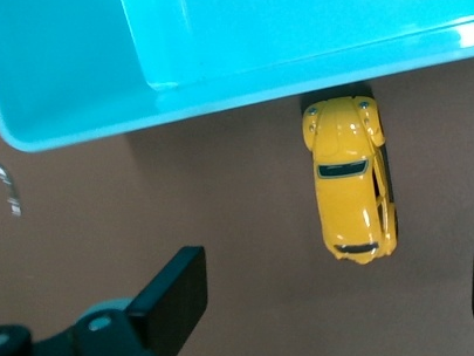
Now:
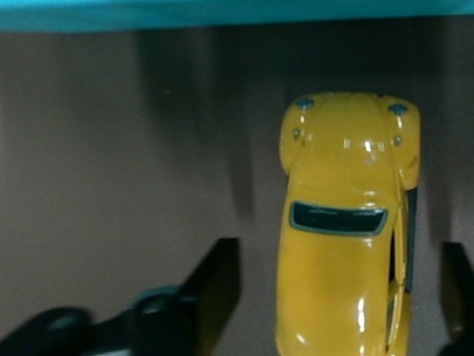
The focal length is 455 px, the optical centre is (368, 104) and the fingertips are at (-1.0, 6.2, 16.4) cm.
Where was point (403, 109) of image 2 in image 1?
[367, 104]
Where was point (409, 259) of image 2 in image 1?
[387, 183]
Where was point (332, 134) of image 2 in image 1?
[331, 124]
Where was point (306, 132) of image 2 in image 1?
[316, 126]
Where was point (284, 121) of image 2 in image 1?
[303, 122]
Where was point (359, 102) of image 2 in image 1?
[342, 104]
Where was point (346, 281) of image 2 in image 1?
[354, 201]
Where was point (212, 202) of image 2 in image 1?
[271, 175]
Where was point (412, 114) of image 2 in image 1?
[372, 105]
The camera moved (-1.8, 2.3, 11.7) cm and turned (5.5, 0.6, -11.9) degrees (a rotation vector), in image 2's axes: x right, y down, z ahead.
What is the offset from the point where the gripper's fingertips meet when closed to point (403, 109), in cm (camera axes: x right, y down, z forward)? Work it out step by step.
Match in image 1: (367, 104)
Lens distortion: small
With the camera's turn undone = (367, 104) rotated by (-5.5, -0.6, 11.9) degrees = (358, 147)
Disparity in x = 358 - 403 = -45 px
Pixels from centre = 358 - 368 = -10 px
Depth = (focal length * move right - pixels from centre * move ahead) / disparity = (455 * (-1.8) - (-10) * 11.7) / (-45) = (-819 - (-117)) / (-45) = -702 / (-45) = 15.6 cm
Right of the camera = (x - centre x) * depth / focal length = (403 - 368) * 15.6 / 455 = 1.2 cm
Down from the camera = (y - centre y) * depth / focal length = (109 - 104) * 15.6 / 455 = 0.2 cm
Offset = (right, down, depth) - fingertips = (1.2, 0.2, 15.6) - (-1.0, 6.2, 16.4) = (2.2, -6.0, -0.8) cm
Between the fingers? no
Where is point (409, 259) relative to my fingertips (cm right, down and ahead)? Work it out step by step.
Match in image 1: (387, 183)
Lens distortion: small
With the camera's turn undone = (387, 183) rotated by (-5.5, -0.6, 11.9) degrees = (361, 230)
Disparity in x = 361 - 409 = -48 px
Pixels from centre = 361 - 368 = -7 px
Depth = (focal length * move right - pixels from centre * move ahead) / disparity = (455 * (-1.8) - (-7) * 11.7) / (-48) = (-819 - (-81.9)) / (-48) = -737.1 / (-48) = 15.4 cm
Right of the camera = (x - centre x) * depth / focal length = (409 - 368) * 15.4 / 455 = 1.4 cm
Down from the camera = (y - centre y) * depth / focal length = (259 - 104) * 15.4 / 455 = 5.2 cm
Offset = (right, down, depth) - fingertips = (1.4, 5.2, 15.4) - (-1.0, 6.2, 16.4) = (2.4, -1.0, -1.0) cm
Between the fingers? maybe
